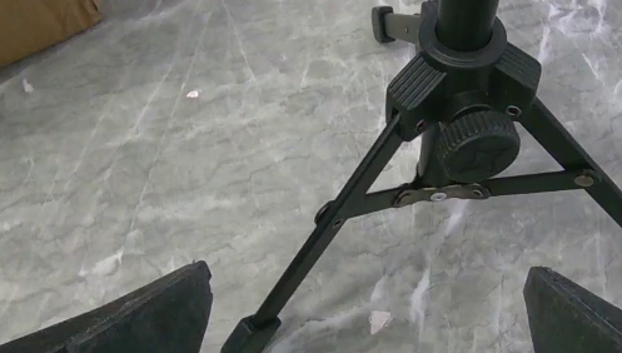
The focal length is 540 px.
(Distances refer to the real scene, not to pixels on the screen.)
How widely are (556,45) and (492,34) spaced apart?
14.0cm

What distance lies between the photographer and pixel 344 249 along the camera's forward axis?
21.4cm

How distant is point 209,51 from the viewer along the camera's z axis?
0.272 m

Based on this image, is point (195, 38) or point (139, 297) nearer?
point (139, 297)

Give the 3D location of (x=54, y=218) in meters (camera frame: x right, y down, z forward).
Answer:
(-0.103, 0.018, 0.235)

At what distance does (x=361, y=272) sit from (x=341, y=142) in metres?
0.060

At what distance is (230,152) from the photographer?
0.242 meters

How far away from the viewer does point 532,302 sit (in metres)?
0.136

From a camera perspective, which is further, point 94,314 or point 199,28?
point 199,28

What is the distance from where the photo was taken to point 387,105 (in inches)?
5.78

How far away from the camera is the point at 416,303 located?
0.200 m

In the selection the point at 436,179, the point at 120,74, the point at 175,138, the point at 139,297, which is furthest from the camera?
the point at 120,74

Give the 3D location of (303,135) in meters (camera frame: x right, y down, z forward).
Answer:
(-0.003, -0.018, 0.243)

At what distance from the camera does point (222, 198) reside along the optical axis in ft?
0.760

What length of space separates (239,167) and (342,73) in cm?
6.6

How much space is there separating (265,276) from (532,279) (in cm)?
10.7

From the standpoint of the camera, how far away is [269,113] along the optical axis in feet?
0.822

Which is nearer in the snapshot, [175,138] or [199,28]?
[175,138]

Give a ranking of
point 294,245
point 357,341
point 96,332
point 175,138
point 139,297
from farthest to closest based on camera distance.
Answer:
point 175,138 > point 294,245 > point 357,341 > point 139,297 > point 96,332

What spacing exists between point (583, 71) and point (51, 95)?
0.811 ft

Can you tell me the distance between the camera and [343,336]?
0.197m

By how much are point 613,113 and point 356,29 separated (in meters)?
0.128

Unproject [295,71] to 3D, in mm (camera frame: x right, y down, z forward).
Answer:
(-6, -48, 261)
